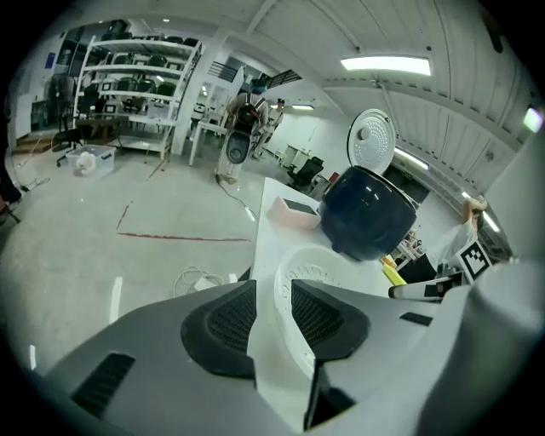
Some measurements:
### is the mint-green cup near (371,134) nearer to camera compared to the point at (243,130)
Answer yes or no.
The camera can't see the mint-green cup from here.

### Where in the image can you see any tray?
(332,271)

